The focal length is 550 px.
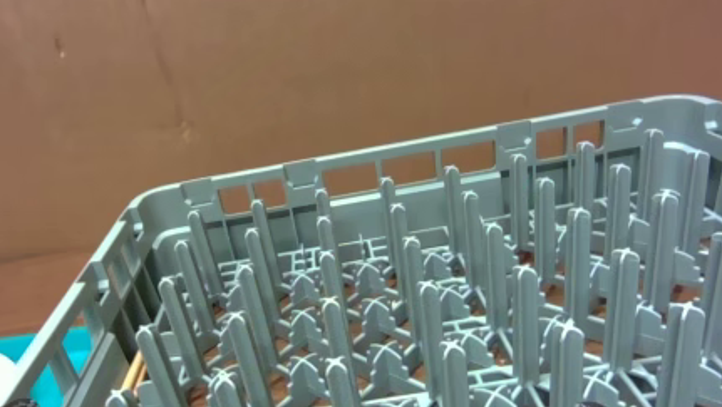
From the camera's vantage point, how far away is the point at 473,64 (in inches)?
23.06

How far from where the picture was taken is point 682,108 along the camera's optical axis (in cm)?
48.4

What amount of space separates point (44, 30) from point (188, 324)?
37.4 cm

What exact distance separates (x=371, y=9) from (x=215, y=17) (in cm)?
15.6

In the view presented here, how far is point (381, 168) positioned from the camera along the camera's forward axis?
0.490 metres

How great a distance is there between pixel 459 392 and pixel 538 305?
0.078m

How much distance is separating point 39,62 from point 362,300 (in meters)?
0.419

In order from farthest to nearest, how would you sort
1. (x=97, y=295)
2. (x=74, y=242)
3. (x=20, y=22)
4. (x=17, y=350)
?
1. (x=74, y=242)
2. (x=20, y=22)
3. (x=17, y=350)
4. (x=97, y=295)

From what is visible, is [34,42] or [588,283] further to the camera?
[34,42]

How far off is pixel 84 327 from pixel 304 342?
15.5 centimetres

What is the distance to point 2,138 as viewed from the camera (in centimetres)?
56.8

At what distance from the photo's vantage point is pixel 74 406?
11.50 inches

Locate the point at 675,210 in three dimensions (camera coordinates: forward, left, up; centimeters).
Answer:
(38.6, -20.9, -0.5)

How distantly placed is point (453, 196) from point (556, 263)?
0.099m

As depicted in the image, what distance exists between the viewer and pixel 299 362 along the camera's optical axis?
354mm

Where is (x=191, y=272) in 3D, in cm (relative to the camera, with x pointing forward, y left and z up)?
(42.5, 13.7, -5.5)

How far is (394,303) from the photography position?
41.9 cm

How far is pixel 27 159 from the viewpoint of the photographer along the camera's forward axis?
580mm

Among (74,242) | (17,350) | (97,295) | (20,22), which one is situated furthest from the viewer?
(74,242)

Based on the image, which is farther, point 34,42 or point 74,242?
point 74,242

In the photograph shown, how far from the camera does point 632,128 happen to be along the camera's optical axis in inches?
19.47

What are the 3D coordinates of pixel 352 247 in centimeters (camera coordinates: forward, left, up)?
(49.3, 0.9, -4.0)
